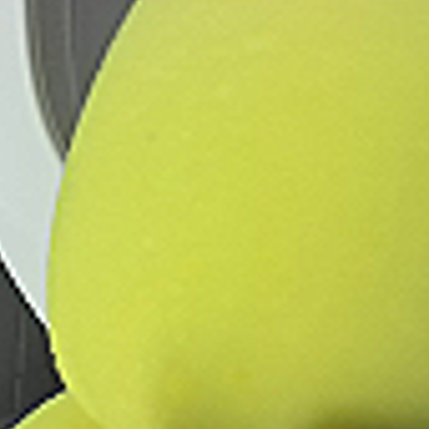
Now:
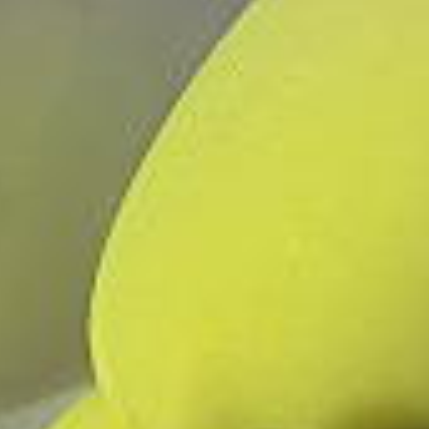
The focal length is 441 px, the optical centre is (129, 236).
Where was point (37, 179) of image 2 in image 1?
out of view
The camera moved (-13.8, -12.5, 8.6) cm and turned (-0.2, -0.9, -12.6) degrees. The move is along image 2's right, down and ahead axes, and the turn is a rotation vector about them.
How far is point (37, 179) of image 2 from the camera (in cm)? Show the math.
In image 1: out of view, so can't triangulate
Depth by eye ≈ 18.8 cm
